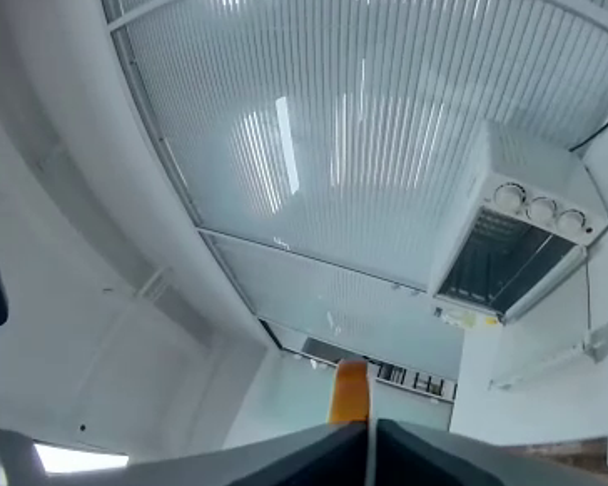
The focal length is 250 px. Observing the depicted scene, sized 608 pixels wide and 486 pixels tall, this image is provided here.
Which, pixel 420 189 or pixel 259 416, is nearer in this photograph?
pixel 420 189

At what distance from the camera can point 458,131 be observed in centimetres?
56.0

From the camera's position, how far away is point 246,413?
2543 millimetres

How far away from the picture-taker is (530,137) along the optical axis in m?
0.420

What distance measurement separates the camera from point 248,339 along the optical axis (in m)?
3.107

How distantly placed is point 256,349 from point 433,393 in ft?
7.341

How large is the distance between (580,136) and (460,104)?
1.006ft

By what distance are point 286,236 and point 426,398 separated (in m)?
2.475

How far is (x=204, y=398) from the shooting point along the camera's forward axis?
2762 millimetres

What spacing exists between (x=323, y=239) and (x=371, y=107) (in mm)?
601

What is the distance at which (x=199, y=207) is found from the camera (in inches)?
55.76

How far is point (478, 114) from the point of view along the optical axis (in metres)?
0.504

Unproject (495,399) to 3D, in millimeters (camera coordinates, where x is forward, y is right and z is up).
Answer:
(450, 493, -404)

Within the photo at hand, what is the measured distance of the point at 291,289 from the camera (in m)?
1.595

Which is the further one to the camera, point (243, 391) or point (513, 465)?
point (243, 391)

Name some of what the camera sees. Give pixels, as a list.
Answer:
- crust (349, 391)

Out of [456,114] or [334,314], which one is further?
[334,314]

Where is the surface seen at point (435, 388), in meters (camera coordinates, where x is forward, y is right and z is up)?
(2.267, 1.444, -1.634)
